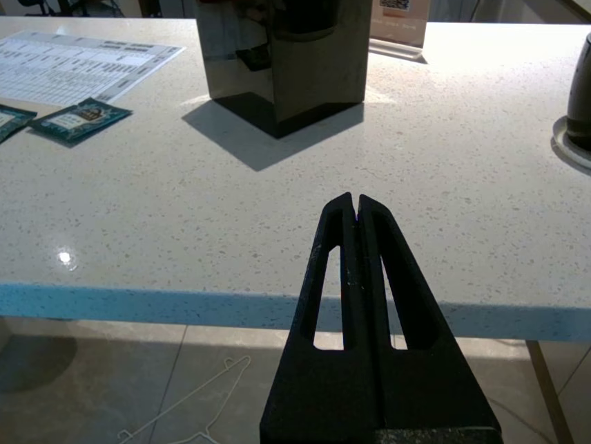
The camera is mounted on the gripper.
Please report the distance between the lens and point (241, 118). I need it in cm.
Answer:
Depth: 52.4 centimetres.
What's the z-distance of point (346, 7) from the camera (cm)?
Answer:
I'd say 45.2 centimetres.
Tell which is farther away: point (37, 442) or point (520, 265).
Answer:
That would be point (37, 442).
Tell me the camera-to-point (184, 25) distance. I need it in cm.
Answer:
Roughly 78.2 centimetres from the viewpoint.
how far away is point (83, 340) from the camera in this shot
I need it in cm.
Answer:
133.6 centimetres from the camera.
